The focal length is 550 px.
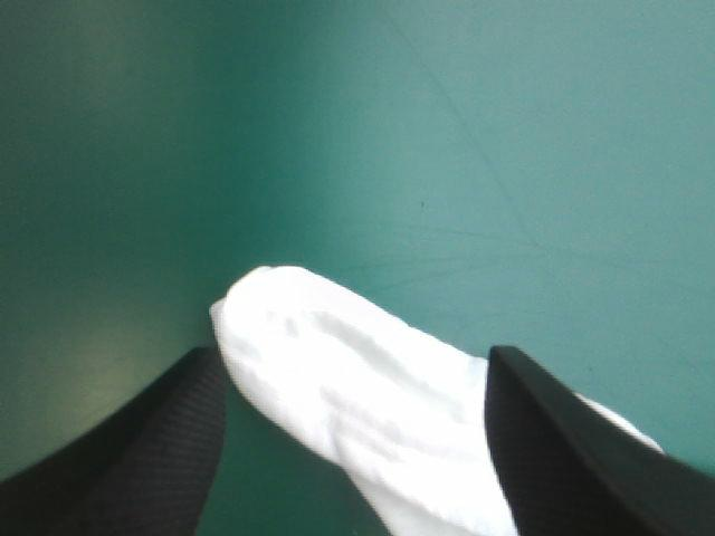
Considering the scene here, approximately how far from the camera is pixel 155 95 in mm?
232

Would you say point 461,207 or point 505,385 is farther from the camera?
point 461,207

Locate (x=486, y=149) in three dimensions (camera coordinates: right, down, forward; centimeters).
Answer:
(5.7, -3.9, 23.5)

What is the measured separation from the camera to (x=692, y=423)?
0.754 ft

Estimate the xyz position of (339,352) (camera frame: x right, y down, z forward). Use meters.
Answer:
(-0.006, 0.046, 0.228)

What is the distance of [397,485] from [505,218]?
0.117 metres

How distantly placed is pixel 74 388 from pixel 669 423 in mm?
243

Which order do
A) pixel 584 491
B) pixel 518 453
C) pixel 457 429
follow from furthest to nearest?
pixel 457 429
pixel 518 453
pixel 584 491

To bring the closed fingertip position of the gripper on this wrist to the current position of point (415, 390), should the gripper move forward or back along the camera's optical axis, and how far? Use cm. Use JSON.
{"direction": "forward", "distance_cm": 10.5}

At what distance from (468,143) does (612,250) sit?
2.97 inches

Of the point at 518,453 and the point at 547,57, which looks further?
the point at 547,57

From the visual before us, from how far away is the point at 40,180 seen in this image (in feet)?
0.752

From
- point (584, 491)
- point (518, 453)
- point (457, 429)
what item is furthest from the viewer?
point (457, 429)

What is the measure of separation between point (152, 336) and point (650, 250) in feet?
0.690

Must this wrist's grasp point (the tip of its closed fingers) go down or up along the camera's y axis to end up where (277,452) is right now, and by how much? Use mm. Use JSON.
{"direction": "down", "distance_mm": 55}

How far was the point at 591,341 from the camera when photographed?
9.12 inches

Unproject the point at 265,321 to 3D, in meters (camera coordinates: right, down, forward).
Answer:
(-0.036, 0.033, 0.226)

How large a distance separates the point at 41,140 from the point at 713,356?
29.2cm

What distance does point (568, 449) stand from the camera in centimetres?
8.0

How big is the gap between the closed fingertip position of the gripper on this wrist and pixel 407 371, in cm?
11.1

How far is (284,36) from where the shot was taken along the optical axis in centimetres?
23.5

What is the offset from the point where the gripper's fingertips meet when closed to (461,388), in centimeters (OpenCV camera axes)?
(4.2, 2.8, 10.1)

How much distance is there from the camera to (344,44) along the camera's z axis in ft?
0.772

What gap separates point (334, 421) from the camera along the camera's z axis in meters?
0.225

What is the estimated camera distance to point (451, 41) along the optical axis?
237mm

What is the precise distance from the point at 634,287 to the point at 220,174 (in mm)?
179

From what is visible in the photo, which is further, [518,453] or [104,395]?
[104,395]
